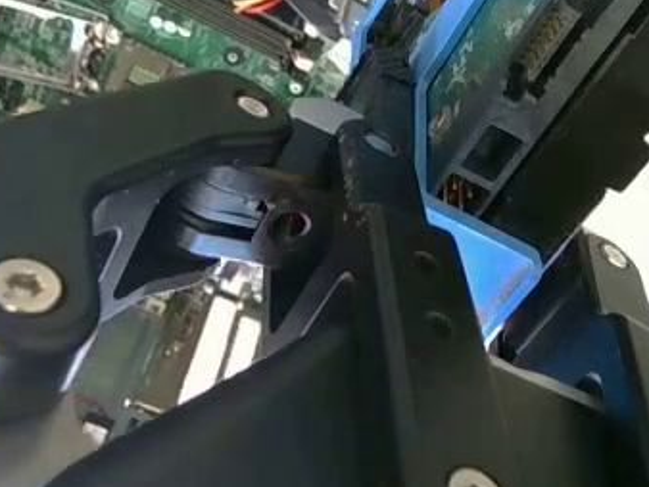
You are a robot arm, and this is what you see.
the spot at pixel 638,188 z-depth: 46.7 centimeters.
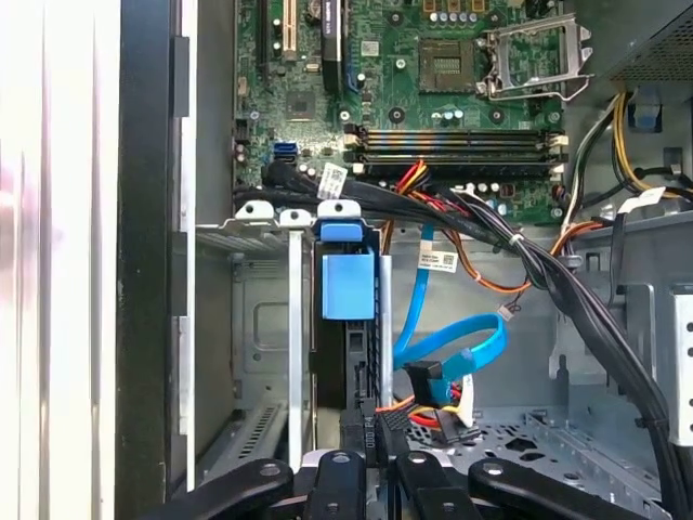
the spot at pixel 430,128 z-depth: 32.1 centimeters.
